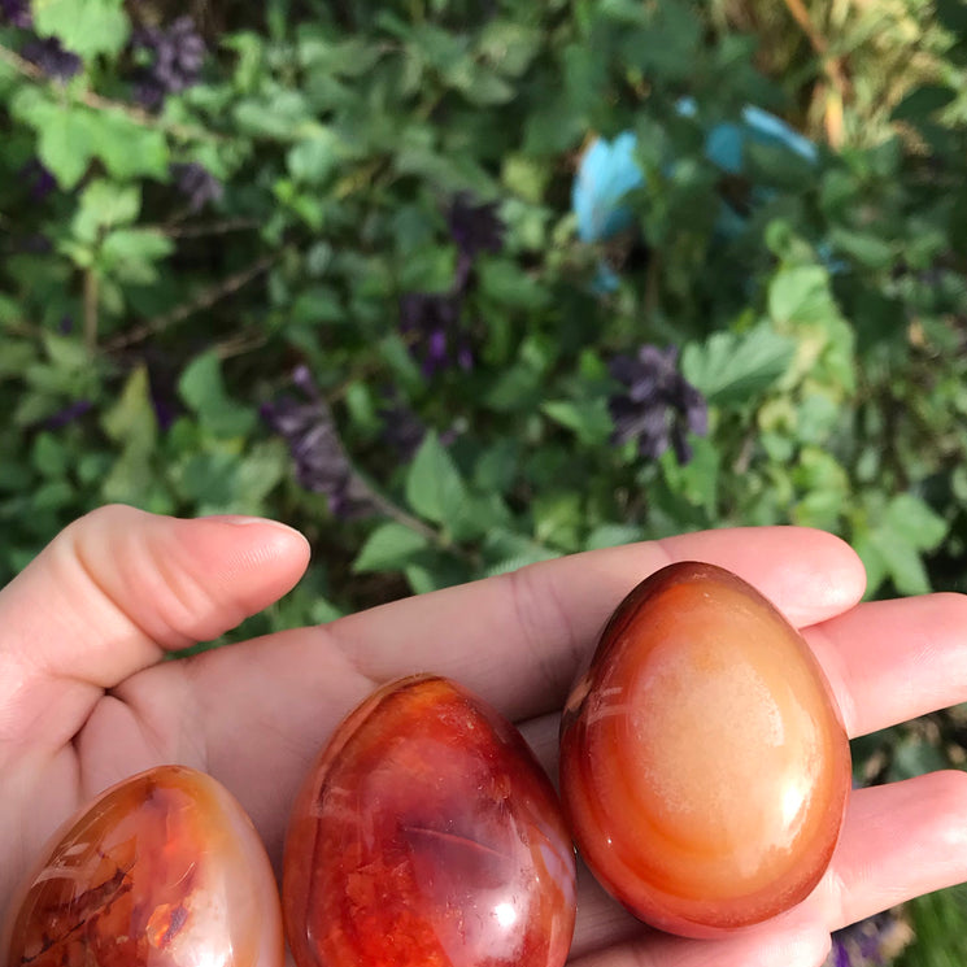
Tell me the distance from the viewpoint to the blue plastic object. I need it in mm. 475 millimetres
